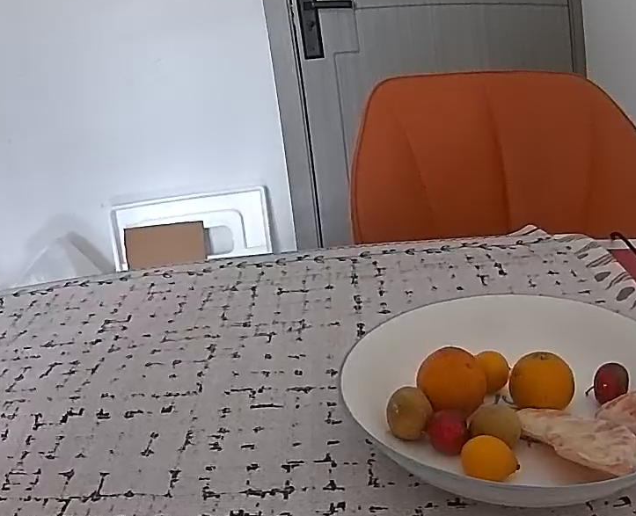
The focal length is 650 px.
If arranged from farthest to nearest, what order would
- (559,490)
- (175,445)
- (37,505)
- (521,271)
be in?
(521,271)
(175,445)
(37,505)
(559,490)

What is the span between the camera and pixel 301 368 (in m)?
0.443

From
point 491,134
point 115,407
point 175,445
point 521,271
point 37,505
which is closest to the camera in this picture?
point 37,505

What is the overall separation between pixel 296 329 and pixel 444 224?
43.9 cm

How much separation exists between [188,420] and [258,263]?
28.8 cm

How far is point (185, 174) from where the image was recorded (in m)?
1.888

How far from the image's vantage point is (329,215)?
6.285 ft

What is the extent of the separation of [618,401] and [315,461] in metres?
0.170

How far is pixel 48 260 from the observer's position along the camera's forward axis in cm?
176.9

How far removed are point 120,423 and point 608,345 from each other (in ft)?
1.051

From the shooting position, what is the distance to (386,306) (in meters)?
0.527

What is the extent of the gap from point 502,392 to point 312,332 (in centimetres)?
15.7

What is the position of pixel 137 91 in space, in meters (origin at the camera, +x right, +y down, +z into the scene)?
(-0.505, -0.493, 1.812)

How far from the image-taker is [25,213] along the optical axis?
1921 millimetres

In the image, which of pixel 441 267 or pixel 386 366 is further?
pixel 441 267

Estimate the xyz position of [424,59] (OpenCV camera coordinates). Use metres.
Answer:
(0.302, -0.562, 1.774)

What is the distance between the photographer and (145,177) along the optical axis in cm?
188.9

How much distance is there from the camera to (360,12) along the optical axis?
1.734 m

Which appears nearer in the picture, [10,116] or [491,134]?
[491,134]

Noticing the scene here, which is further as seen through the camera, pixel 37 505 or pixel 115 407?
pixel 115 407

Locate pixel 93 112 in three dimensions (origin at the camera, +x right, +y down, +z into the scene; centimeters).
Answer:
(-64.4, -44.5, 183.0)

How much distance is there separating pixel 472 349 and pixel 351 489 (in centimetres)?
14.2

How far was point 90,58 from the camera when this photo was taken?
1.776m
